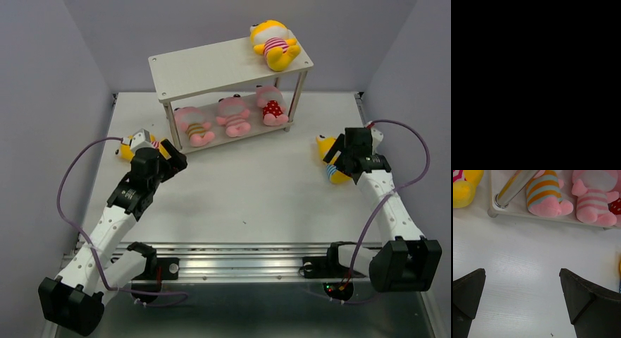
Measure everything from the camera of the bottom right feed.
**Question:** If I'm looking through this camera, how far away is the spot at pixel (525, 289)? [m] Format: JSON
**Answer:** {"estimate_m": 0.352}

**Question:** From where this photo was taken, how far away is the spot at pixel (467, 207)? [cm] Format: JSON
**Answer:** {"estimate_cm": 29.0}

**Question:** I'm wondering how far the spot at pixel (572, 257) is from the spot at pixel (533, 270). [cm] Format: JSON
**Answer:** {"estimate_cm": 15.6}

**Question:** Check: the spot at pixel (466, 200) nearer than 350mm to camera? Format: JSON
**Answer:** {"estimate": true}

